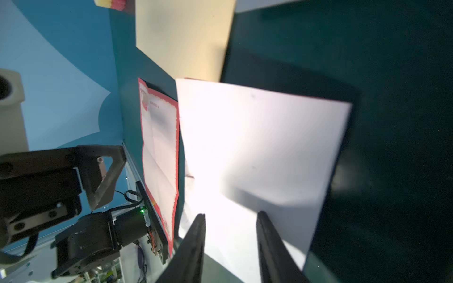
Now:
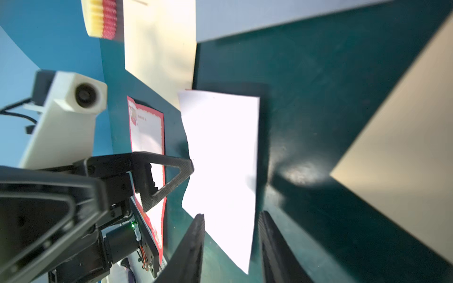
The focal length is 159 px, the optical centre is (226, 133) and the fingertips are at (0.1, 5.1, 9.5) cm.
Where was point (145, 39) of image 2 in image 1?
[158, 11]
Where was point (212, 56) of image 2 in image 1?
[256, 33]
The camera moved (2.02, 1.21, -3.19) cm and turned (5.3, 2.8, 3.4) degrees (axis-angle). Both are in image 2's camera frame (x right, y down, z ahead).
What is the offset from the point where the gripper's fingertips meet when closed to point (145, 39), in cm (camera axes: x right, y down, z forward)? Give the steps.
Same point in image 1: (158, 11)
Lens distortion: small
Corrected for the turn = (158, 11) rotated by (-5.3, -2.8, -3.4) degrees = (147, 35)
Shift in y = 35 - 39 = -4 px, too small to triangulate
Depth ≈ 21.4 cm
Right of the camera ≈ -11.0 cm
Down from the camera ≈ -11.7 cm
Offset = (right, down, depth) - fingertips = (-11.0, -11.7, 21.4) - (0.1, 5.1, 9.5) = (-11.1, -16.8, 11.9) cm
Between the fingers? no
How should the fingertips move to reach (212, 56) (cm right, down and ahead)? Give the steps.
Same point in image 1: (256, 33)
Lens distortion: small
Corrected for the turn = (256, 33) rotated by (-5.3, -2.8, -3.4) degrees = (241, 52)
Shift in x = 241 - 212 = 29 px
Pixels from centre = 241 - 226 = 15 px
Depth = (focal length · move right - pixels from centre · move ahead) / shift = (159 · 2.02 - 15 · (-3.19)) / 29 = (321.18 - (-47.85)) / 29 = 369.03 / 29 = 12.7 cm
Right of the camera ≈ -1.1 cm
Down from the camera ≈ -5.7 cm
Offset = (right, down, depth) - fingertips = (-1.1, -5.7, 12.7) - (0.1, 5.1, 9.5) = (-1.2, -10.8, 3.2) cm
Between the fingers? no
